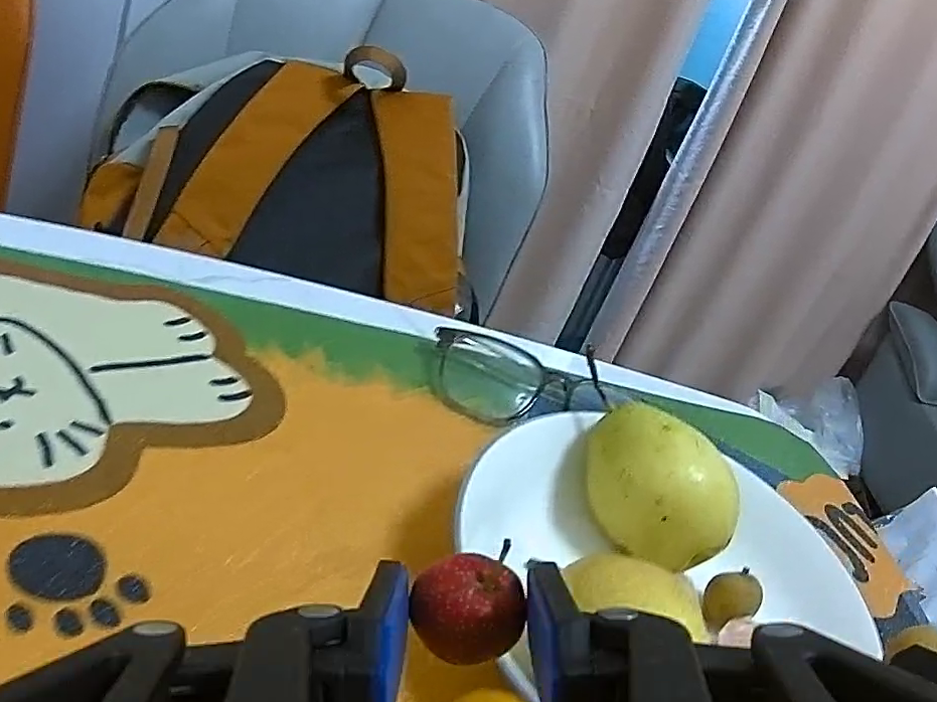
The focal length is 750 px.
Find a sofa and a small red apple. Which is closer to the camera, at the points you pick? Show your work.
Sofa: at (934, 456), depth ≈ 158.3 cm
Small red apple: at (468, 604), depth ≈ 13.3 cm
Depths: 13.3 < 158.3
Closer to the camera: small red apple
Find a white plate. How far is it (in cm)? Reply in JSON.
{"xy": [528, 477], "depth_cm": 32.4}
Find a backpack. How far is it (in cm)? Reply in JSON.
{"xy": [297, 185], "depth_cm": 62.2}
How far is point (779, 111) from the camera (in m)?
1.44
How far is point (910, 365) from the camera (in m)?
1.74
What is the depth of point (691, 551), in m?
0.31
